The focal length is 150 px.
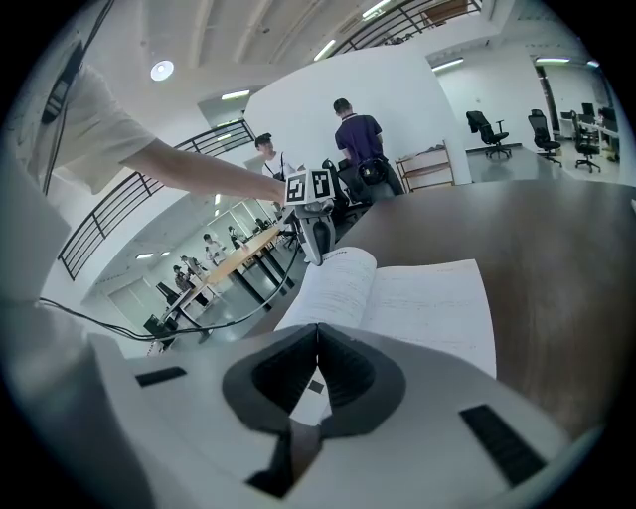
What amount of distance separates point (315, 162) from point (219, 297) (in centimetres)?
392.8

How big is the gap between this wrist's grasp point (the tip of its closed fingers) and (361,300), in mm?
151

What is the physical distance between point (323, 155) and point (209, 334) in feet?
12.854

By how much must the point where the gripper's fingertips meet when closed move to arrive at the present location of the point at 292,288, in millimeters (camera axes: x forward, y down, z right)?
(311, 51, -64)

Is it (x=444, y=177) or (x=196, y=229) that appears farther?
(x=196, y=229)

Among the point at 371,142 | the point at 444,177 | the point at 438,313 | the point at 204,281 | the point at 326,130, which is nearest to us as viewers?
the point at 438,313

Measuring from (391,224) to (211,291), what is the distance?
4.456m

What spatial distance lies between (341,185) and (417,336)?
2758 millimetres

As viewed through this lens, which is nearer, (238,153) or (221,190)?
(221,190)

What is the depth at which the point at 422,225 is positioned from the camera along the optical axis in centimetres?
32.9

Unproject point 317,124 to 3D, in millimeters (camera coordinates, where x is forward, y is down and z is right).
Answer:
(2299, -2370, -2)

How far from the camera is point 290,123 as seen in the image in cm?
257.9

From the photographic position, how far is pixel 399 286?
0.226 meters

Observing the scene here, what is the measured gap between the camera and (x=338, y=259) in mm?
290

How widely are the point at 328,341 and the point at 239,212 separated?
487.9cm

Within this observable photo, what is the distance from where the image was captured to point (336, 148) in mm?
2433

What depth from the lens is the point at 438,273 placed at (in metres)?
0.201

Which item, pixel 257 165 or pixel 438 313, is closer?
pixel 438 313

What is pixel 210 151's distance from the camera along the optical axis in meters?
3.072

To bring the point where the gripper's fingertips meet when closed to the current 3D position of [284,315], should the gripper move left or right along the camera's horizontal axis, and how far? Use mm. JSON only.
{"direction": "left", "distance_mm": 70}

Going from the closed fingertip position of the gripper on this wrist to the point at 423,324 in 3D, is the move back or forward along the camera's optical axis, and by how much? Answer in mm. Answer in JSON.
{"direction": "forward", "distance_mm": 51}

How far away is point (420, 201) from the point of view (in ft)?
1.409

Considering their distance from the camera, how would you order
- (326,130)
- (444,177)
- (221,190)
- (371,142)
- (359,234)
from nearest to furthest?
1. (221,190)
2. (359,234)
3. (371,142)
4. (444,177)
5. (326,130)

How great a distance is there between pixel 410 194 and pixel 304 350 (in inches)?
25.47

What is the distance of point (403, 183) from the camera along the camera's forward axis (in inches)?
79.91

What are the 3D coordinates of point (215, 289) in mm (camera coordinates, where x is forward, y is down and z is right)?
(3464, 991, -2704)

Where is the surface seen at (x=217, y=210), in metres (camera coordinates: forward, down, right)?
(3.865, -1.239, -2.957)
